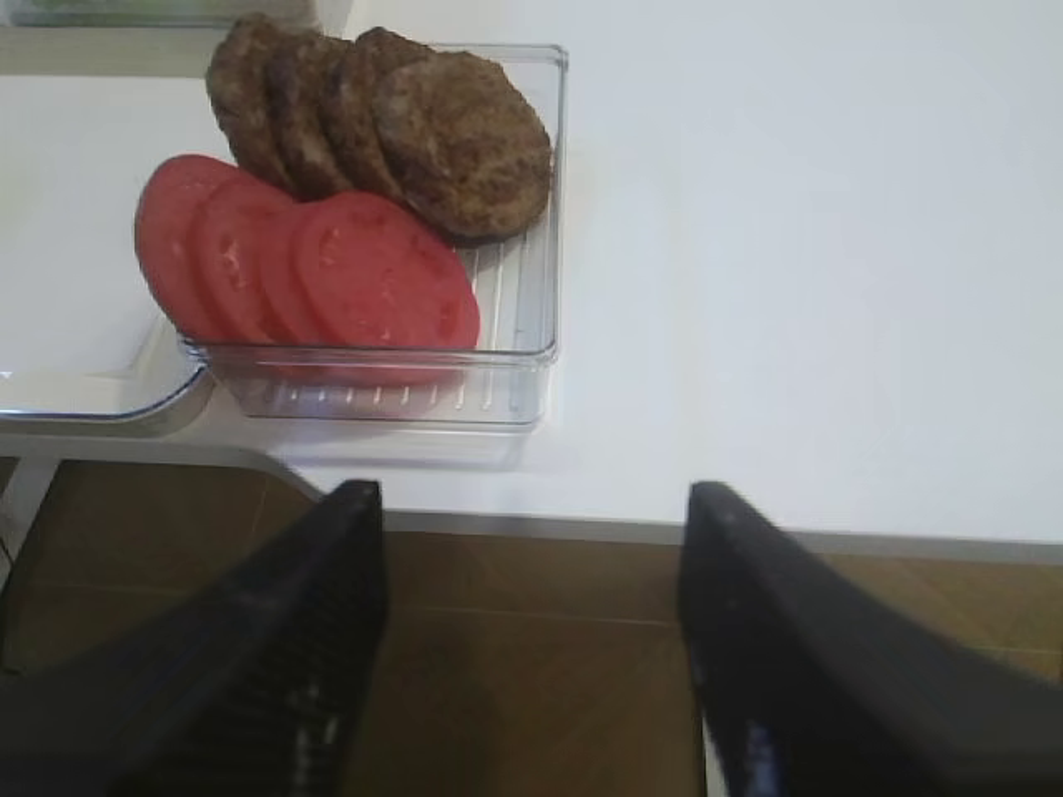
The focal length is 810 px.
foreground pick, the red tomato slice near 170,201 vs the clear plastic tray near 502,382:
red tomato slice
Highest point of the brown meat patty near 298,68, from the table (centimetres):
7.4
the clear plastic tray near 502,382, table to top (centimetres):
4.7
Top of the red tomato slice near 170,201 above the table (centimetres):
7.6
